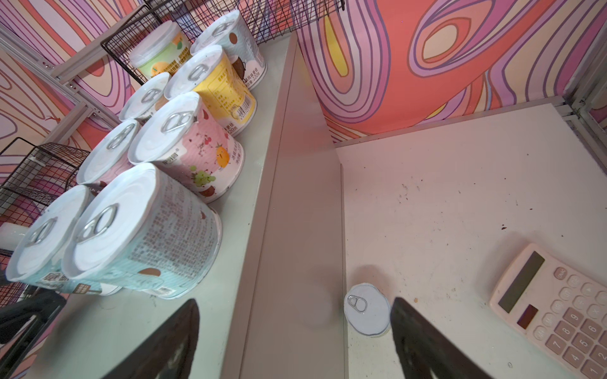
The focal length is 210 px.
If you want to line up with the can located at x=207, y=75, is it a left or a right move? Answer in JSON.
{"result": "left"}
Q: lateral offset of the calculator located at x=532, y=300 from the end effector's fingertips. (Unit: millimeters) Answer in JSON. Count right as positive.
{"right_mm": 348}
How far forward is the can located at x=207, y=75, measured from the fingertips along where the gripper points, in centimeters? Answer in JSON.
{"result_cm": 15.8}
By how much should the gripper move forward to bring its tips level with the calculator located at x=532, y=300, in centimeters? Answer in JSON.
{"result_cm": 13.9}
